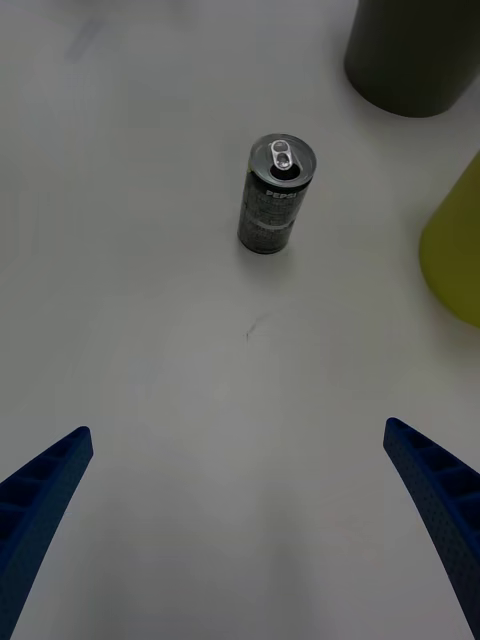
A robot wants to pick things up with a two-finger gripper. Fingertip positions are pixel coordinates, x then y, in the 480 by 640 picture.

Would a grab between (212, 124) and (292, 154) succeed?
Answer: No

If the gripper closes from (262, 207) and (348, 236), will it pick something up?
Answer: No

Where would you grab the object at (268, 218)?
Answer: [[232, 170], [316, 200]]

